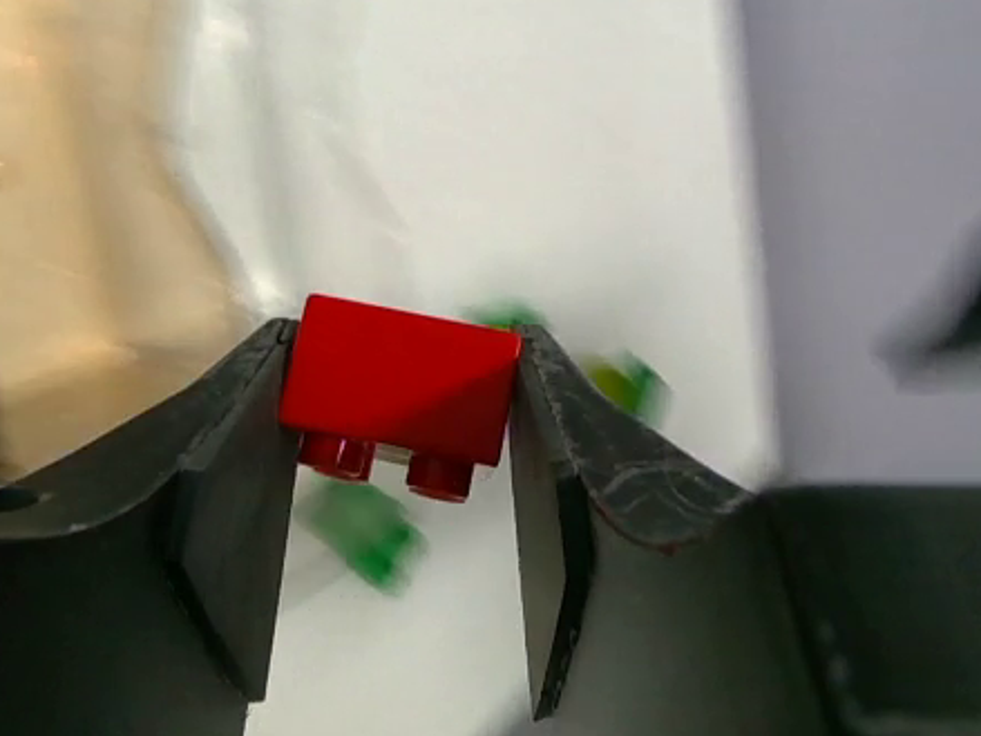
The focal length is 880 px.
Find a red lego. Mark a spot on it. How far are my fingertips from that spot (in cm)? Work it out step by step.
Where the fingertips would meet: at (405, 342), depth: about 14.9 cm
Red lego: at (412, 381), depth: about 12.6 cm
Forward = object depth - fingertip depth = 12.6 - 14.9 = -2.3 cm
Right of the fingertips: about 0.2 cm
Down from the fingertips: about 0.3 cm
Straight-line distance = sqrt(forward^2 + right^2 + down^2) = sqrt((-2.3)^2 + 0.2^2 + 0.3^2) = 2.3 cm
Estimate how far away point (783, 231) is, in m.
0.763
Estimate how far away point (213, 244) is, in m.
0.346
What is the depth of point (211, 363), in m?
0.339
